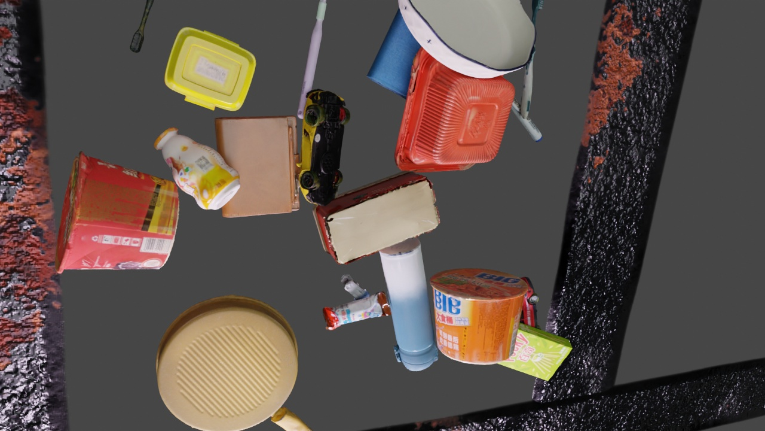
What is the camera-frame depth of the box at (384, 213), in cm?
79.1
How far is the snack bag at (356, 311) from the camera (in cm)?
84.2
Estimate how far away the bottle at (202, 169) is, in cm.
67.5
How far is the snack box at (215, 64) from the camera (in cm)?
64.8
